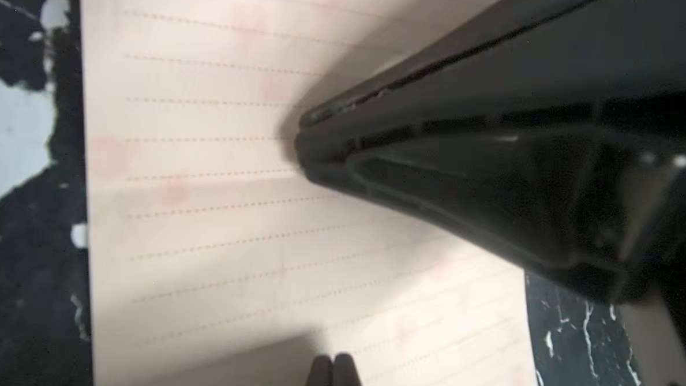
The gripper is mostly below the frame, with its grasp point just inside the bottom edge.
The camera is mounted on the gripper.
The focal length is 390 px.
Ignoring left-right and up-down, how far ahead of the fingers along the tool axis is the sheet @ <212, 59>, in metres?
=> ~0.029 metres.
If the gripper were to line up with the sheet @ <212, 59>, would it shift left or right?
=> Left.
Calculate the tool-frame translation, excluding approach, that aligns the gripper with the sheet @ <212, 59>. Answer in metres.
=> Left 0.029 metres / up 0.066 metres.
